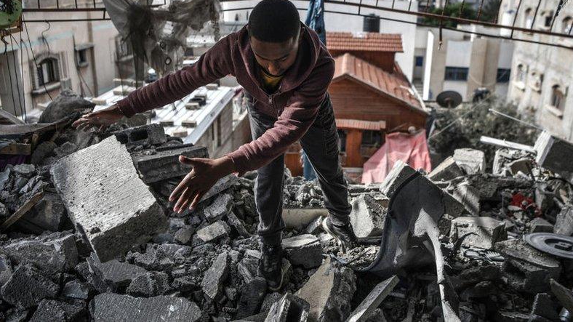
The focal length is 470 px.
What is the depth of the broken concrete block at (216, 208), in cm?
351.9
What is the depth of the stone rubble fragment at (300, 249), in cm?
316.6
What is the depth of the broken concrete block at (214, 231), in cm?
330.9
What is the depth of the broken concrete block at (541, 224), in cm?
402.3
